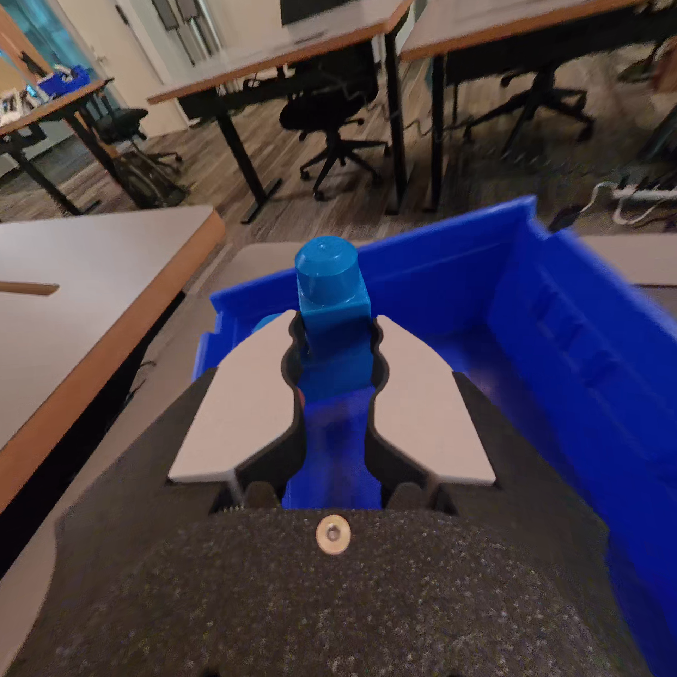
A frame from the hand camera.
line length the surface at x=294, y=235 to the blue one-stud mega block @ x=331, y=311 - 1.752 meters.
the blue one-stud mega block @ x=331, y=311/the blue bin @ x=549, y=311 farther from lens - The blue bin.
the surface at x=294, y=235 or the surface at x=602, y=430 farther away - The surface at x=294, y=235.
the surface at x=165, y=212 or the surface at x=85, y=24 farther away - The surface at x=85, y=24.
